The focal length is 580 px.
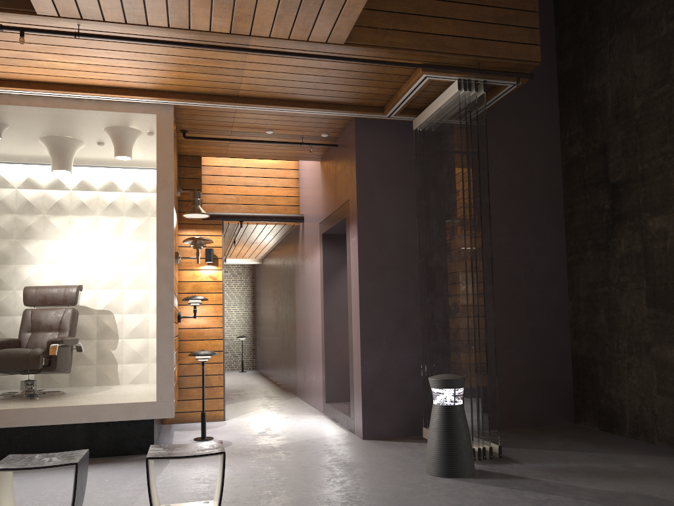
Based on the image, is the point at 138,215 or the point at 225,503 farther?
the point at 138,215

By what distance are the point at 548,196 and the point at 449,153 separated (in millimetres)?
1843

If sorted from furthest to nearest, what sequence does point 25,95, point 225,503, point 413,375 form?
point 413,375, point 25,95, point 225,503

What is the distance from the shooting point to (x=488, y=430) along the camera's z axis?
447cm

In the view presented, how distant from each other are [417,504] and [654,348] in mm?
2760

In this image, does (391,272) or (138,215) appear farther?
(138,215)

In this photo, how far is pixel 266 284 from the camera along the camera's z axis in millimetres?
12339

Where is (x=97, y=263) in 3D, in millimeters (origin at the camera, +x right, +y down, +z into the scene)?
(-2642, -209, 6420)

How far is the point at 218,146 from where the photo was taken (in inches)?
254

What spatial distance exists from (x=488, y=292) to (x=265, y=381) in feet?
24.5

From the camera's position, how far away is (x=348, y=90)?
498 cm

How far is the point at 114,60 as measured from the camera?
14.2 feet

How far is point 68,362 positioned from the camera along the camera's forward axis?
18.2 ft

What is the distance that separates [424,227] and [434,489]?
2.40 m

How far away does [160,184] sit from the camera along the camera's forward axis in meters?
5.01

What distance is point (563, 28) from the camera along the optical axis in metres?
6.11

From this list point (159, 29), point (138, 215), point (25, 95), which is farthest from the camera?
point (138, 215)

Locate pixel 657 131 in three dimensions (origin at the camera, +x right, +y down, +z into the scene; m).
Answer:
(2.69, -1.26, 4.89)

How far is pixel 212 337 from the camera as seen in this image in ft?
22.0

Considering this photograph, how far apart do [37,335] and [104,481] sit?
2.26 m

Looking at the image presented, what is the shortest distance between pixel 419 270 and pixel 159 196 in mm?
2410

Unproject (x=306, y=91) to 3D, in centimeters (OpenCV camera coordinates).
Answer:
(-26, -163, 498)

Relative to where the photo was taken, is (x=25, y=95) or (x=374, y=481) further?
(x=25, y=95)
